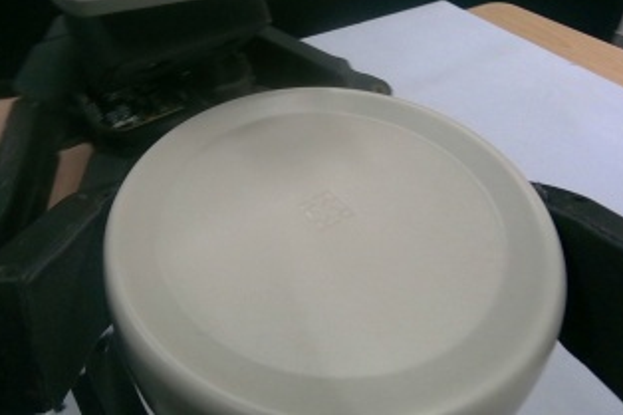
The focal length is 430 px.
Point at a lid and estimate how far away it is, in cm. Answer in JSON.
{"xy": [334, 259], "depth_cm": 7.1}
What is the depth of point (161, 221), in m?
0.076
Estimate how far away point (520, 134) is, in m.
0.350
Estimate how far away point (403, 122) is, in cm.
9.3
